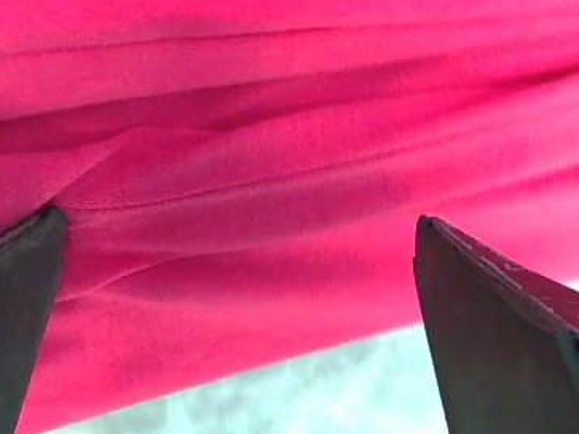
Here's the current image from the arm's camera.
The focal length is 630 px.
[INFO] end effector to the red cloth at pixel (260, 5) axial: 4 centimeters
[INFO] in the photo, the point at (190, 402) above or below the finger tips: below
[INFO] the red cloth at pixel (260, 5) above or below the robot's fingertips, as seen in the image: above
